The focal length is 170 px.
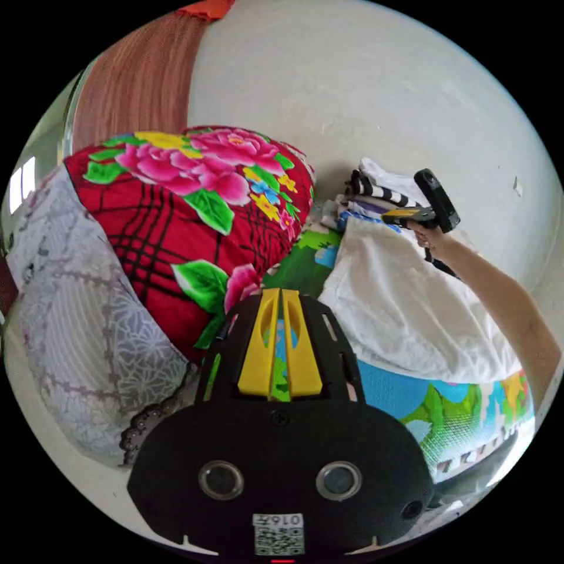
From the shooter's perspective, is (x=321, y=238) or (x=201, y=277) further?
(x=321, y=238)

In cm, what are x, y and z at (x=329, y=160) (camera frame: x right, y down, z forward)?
(23.9, -65.9, 69.4)

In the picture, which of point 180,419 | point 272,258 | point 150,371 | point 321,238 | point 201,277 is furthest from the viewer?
point 321,238

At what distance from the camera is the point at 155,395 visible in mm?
103

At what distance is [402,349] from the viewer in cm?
22.4

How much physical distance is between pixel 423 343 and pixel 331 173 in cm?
86.9

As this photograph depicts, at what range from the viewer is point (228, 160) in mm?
342

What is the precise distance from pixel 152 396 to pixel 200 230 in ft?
0.61

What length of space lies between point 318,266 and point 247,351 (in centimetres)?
34.2

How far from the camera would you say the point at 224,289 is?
0.598ft

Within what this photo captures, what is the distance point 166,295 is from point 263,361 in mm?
116

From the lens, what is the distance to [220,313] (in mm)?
175

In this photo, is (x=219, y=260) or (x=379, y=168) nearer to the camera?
(x=219, y=260)

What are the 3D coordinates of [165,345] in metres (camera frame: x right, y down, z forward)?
(-0.106, 0.052, 0.123)

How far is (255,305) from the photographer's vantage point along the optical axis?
103 mm

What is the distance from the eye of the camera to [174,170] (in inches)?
7.57

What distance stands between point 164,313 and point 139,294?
28mm

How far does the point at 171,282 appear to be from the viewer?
135 millimetres

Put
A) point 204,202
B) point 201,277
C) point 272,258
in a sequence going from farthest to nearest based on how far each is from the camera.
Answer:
point 272,258 > point 204,202 > point 201,277

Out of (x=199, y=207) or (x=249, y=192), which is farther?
(x=249, y=192)

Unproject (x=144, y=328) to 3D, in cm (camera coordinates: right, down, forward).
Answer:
(-11.8, 3.5, 10.8)

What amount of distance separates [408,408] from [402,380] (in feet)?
0.16

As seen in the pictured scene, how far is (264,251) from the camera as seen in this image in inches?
10.55
